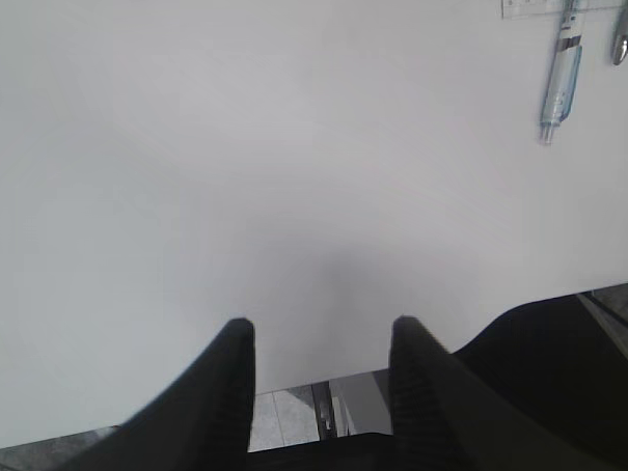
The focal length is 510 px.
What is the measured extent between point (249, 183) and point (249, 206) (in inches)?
0.53

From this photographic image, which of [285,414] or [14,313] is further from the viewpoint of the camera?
[285,414]

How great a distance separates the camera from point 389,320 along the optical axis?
30.4 centimetres

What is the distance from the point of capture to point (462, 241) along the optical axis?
0.296m

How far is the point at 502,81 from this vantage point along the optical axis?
0.275 meters

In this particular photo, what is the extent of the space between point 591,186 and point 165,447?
29.1cm

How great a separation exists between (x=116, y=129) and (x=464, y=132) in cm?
18.7

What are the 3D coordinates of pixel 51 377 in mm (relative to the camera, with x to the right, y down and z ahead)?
(-152, 82, 300)

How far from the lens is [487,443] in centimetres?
7.1

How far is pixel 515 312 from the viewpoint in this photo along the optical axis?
12.54 inches

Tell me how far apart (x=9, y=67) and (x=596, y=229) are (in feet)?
1.085

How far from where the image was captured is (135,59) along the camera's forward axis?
26.1cm

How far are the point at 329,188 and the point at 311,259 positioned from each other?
0.042 meters

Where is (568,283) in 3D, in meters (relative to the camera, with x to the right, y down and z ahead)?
(0.151, 0.028, 0.307)

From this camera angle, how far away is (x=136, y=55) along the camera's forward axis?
260 millimetres

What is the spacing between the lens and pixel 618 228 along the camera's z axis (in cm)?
30.0

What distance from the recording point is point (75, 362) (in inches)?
11.74

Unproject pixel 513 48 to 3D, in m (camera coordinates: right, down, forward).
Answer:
(0.106, -0.100, 0.272)

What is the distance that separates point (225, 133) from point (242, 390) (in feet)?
0.628

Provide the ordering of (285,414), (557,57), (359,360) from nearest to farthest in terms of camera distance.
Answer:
1. (557,57)
2. (359,360)
3. (285,414)

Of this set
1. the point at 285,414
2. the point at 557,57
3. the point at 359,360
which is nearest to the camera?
the point at 557,57
